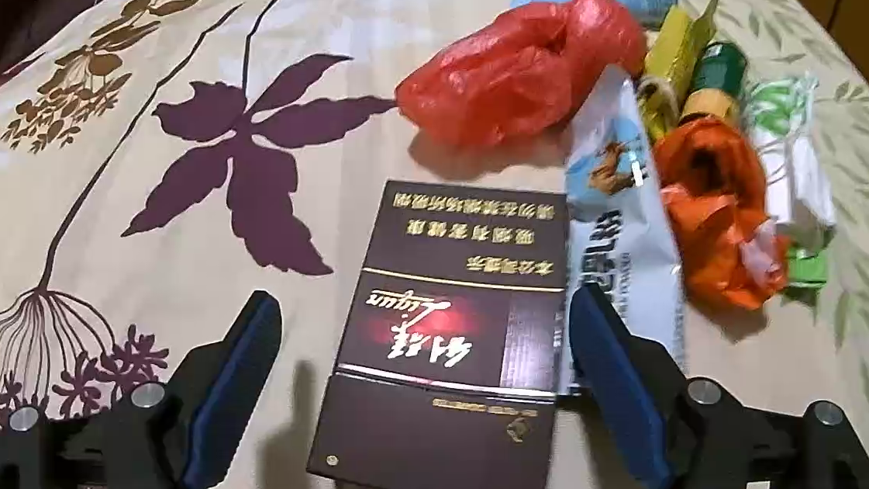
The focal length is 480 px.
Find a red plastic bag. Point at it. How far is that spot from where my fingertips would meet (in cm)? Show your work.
Where the fingertips would meet: at (423, 300), depth ≈ 13.1 cm
Red plastic bag: at (518, 78), depth ≈ 15.5 cm
Forward = object depth − fingertip depth = 15.5 − 13.1 = 2.4 cm
Right of the fingertips ≈ 3.2 cm
Down from the fingertips ≈ -6.7 cm
Distance = √(forward² + right² + down²) = √(2.4² + 3.2² + (-6.7)²) = 7.8 cm
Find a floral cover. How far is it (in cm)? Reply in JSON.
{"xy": [185, 136], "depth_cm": 20.9}
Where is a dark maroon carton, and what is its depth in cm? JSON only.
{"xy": [449, 338], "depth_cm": 10.9}
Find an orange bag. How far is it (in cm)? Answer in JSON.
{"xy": [720, 213], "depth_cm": 11.2}
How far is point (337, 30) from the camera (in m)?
0.244
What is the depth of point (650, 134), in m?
0.155
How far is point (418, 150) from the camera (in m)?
0.180
